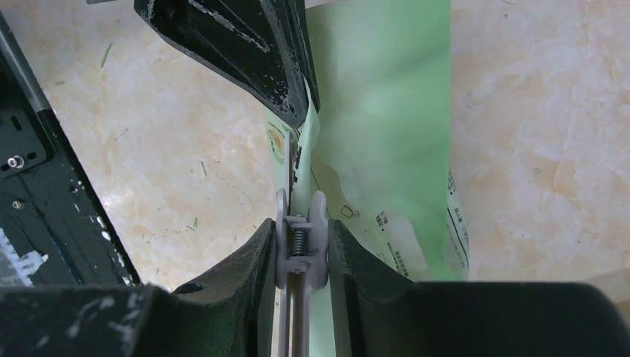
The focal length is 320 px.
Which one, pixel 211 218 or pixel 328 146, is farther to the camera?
pixel 211 218

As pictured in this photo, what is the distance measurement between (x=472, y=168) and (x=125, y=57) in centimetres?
36.0

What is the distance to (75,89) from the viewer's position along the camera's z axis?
0.33 meters

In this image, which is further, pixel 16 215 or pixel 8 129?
pixel 16 215

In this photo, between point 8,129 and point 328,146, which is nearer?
point 328,146

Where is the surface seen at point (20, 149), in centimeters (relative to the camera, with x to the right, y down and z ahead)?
(-31.0, -3.3, 33.4)

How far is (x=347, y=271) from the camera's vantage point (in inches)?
3.41

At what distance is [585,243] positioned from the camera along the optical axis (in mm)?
319

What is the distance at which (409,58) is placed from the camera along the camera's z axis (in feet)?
0.54

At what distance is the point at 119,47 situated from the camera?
12.42 inches

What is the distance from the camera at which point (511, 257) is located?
12.92 inches

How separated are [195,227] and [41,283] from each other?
0.20m

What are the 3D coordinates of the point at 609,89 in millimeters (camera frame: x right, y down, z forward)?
(267, -83, 288)

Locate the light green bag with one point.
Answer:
(386, 111)

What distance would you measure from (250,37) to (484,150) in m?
0.26

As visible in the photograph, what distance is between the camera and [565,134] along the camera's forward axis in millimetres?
299

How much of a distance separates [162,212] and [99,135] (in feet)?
0.34

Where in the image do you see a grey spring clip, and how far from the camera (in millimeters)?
(301, 253), 144 millimeters

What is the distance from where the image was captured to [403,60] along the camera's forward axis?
0.17 metres
